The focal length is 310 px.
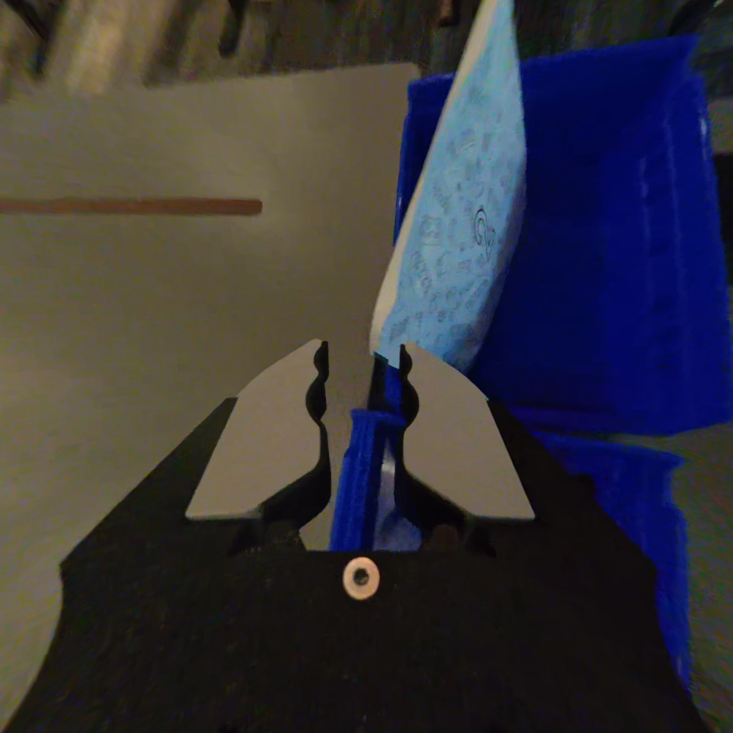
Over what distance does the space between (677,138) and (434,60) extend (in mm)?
1425

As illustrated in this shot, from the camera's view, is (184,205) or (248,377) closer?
(248,377)

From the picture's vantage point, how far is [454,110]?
16.7cm

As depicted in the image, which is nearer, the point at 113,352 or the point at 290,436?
the point at 290,436

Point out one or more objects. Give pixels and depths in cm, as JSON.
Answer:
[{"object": "grey table", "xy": [159, 297], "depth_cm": 35.2}, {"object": "white paper parts bag", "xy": [460, 222], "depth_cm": 19.8}, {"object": "thin wooden strip", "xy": [131, 206], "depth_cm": 38.1}]

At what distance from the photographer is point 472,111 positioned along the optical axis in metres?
0.177

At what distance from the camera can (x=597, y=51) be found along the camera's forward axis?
0.236m

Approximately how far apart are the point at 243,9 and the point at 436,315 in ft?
7.230

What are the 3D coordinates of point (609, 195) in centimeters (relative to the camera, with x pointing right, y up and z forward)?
(24.0, 16.9, 30.4)

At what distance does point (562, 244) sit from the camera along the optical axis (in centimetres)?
31.5

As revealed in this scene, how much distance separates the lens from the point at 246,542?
0.202 ft

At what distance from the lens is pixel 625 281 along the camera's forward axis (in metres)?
0.274

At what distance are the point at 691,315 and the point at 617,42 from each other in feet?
4.984

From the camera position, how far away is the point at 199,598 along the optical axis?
0.152 feet

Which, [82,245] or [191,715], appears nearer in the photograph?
[191,715]

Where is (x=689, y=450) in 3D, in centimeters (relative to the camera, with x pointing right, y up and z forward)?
(28.1, -7.3, 26.8)

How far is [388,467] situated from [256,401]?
24.3cm

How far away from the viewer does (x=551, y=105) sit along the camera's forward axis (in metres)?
0.275
